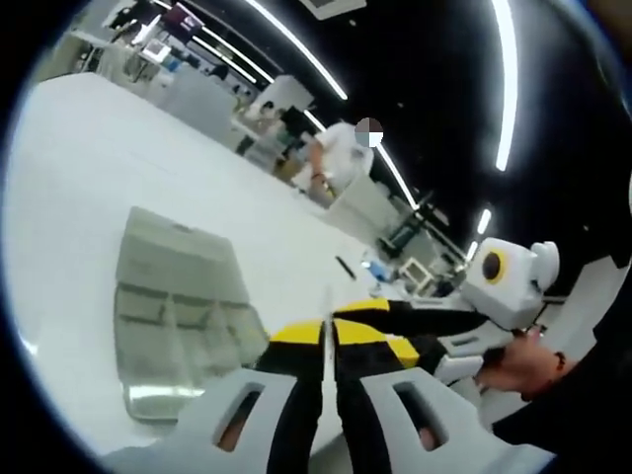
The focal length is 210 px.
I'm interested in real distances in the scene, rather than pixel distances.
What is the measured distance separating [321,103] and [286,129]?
206.4 cm

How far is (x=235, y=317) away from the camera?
21.1cm

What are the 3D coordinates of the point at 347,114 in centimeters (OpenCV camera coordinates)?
(53.8, -282.2, 452.6)

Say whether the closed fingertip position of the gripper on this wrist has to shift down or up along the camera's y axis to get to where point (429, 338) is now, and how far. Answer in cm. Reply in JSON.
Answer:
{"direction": "down", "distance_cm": 2.1}

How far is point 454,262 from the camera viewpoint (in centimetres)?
456.9

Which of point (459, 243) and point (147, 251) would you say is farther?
point (459, 243)

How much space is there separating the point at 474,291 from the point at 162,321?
0.30 meters

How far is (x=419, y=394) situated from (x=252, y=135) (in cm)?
306.9

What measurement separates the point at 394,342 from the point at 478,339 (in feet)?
0.22

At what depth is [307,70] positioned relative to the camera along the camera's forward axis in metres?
3.93

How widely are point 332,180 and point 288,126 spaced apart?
7.667 ft

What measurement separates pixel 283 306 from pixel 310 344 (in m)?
0.29

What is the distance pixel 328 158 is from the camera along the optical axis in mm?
1474

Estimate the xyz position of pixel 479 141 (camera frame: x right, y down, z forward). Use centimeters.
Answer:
(236.0, -135.5, 234.9)

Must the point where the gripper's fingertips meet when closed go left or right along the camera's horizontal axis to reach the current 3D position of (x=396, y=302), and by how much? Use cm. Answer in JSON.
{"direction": "right", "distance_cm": 6.5}

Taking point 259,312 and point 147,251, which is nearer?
point 147,251

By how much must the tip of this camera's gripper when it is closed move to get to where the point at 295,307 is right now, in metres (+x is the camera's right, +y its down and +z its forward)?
(-0.052, 0.092, 0.245)

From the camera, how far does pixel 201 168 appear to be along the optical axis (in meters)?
0.55

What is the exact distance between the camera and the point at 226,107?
962 millimetres

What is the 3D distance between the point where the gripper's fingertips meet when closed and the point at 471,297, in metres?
0.14

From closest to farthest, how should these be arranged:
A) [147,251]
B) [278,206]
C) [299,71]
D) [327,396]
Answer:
[147,251], [327,396], [278,206], [299,71]

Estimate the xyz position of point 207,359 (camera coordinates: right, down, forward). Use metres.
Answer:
(-0.124, 0.138, 0.166)

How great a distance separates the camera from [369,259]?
1221mm

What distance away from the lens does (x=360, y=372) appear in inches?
2.38

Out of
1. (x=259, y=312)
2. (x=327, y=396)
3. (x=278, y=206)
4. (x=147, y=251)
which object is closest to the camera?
(x=147, y=251)

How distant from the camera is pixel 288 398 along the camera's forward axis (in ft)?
0.15

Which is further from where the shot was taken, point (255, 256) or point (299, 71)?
point (299, 71)
